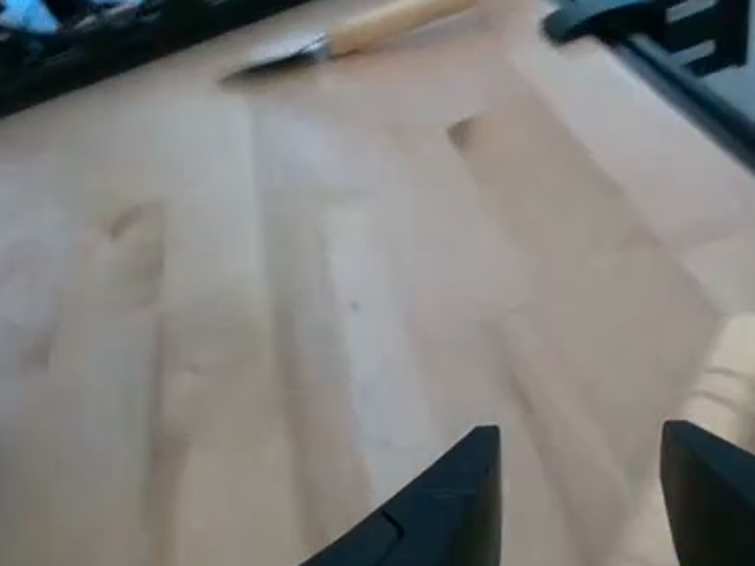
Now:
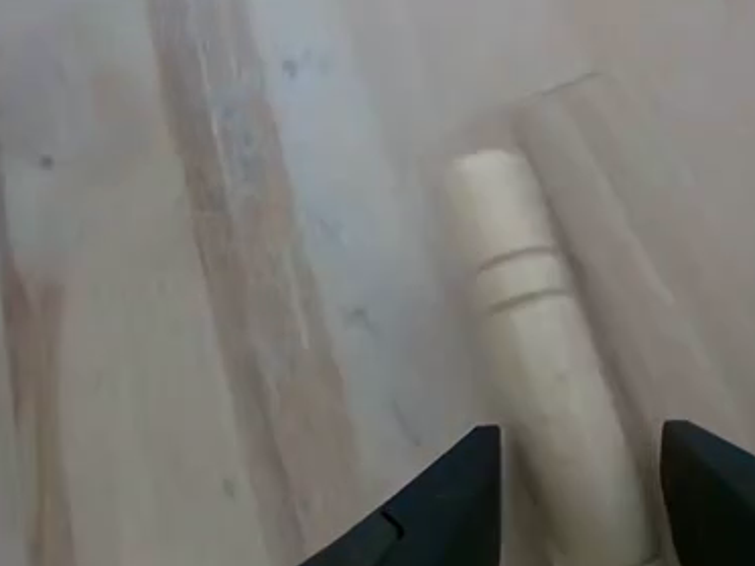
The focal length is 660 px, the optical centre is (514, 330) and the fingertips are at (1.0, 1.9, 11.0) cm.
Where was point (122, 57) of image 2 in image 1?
[249, 308]
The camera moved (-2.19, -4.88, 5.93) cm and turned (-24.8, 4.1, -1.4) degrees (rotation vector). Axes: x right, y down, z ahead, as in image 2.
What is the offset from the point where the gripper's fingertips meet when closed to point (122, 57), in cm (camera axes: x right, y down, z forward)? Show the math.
Match in image 1: (249, 308)
Lens distortion: small
With the camera's turn undone = (249, 308) rotated by (24.8, -4.1, 1.4) degrees = (159, -17)
Parallax in y = -17 − 57 = -74 px
Pixels from centre = -17 − 330 = -347 px
Depth = (focal length × move down − pixels from centre × move ahead) ÷ parallax = (660 × (-4.88) − (-347) × 5.93) ÷ (-74) = (-3220.8 − (-2057.71)) ÷ (-74) = -1163.09 ÷ (-74) = 15.7 cm
Right of the camera ≈ -9.5 cm
Down from the camera ≈ -6.6 cm
Offset = (right, down, depth) − fingertips = (-9.5, -6.6, 15.7) − (1.0, 1.9, 11.0) = (-10.5, -8.5, 4.7) cm
Between the fingers? no
